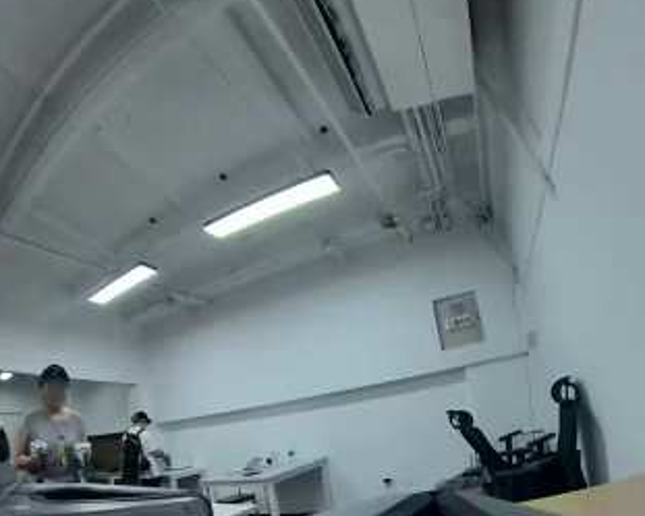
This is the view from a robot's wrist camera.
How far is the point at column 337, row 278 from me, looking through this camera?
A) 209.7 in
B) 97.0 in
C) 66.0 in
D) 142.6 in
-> D)
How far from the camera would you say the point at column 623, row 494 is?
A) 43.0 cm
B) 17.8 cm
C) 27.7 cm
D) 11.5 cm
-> A)
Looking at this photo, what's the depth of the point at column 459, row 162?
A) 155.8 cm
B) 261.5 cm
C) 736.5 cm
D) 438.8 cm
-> B)
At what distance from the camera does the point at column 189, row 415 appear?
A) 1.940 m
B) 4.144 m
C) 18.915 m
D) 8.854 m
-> B)
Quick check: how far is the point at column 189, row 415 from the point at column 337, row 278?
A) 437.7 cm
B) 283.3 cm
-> B)
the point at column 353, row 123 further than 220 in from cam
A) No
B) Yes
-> A)
